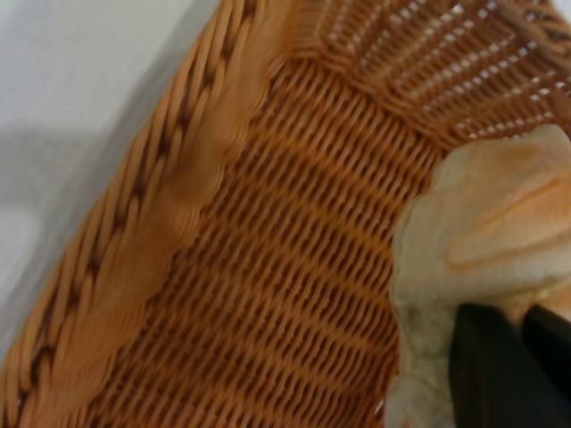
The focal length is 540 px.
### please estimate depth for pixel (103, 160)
Maybe 9.7 inches.

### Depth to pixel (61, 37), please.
Looks like 9.4 inches.

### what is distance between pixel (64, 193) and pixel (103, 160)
0.9 inches or so.

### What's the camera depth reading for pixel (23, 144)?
It's roughly 9.2 inches from the lens.

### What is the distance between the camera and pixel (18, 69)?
Roughly 9.1 inches from the viewpoint.

